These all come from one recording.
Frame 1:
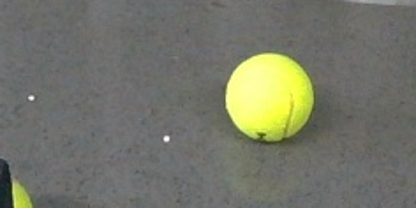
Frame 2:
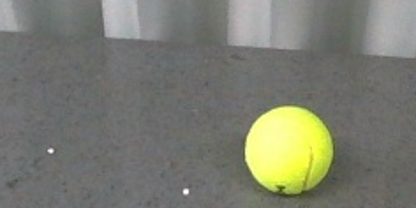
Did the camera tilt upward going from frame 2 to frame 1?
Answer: No
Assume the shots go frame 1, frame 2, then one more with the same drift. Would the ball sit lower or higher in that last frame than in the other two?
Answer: Lower
